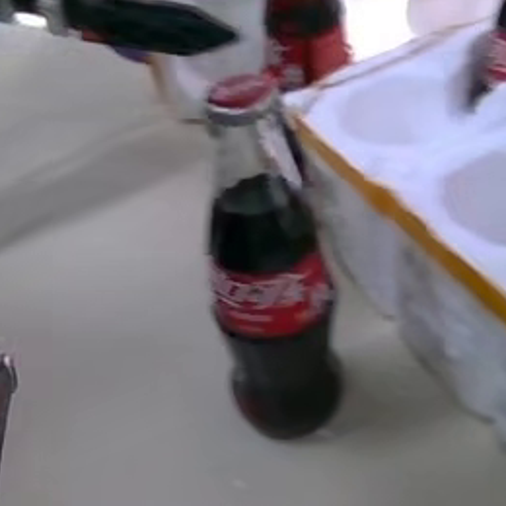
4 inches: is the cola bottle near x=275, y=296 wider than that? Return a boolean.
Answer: false
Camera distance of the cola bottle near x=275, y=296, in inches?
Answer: 12.2 inches
